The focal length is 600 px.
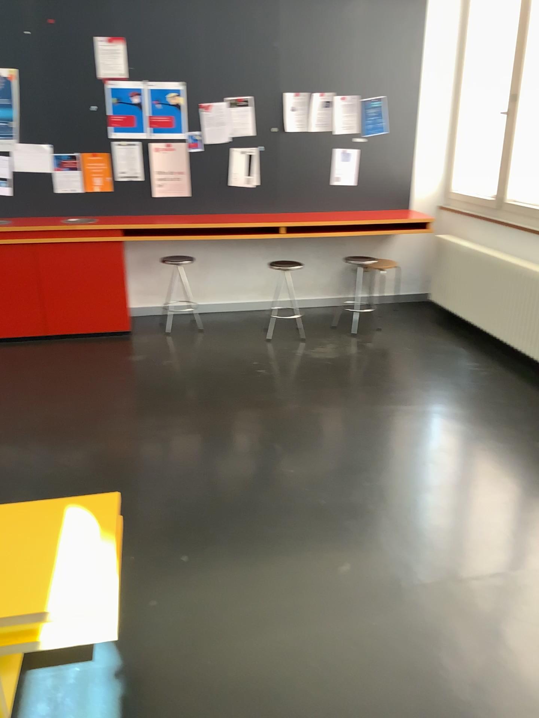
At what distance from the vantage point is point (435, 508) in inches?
104

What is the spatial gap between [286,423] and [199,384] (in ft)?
2.57

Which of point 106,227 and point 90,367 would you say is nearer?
point 90,367

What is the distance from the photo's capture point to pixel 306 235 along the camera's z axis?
4.94 m

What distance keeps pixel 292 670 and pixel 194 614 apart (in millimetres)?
399

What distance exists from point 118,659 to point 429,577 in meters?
1.13

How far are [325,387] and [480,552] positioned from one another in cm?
169

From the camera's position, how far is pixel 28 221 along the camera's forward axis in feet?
14.9

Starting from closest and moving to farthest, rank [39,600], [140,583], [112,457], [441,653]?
[39,600] < [441,653] < [140,583] < [112,457]

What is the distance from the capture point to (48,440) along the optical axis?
126 inches

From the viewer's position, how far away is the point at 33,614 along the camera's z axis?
1534mm

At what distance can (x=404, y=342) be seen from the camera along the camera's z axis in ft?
15.5

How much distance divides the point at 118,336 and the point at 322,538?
2.91 m

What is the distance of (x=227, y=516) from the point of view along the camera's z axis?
2.60m

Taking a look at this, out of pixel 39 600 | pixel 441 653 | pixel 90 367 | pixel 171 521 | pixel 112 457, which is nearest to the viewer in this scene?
pixel 39 600

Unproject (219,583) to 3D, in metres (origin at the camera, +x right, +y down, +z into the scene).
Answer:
(-0.18, 0.85, 2.20)

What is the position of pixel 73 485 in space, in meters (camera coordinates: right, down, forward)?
(-0.91, 0.63, 2.80)

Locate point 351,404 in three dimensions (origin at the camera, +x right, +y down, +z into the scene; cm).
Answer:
(50, 32, 365)

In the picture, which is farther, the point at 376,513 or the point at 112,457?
the point at 112,457

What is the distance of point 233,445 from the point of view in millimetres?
3180

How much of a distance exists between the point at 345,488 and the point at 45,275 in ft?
9.93

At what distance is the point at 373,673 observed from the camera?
1.84 metres

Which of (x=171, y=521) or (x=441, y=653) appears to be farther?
(x=171, y=521)
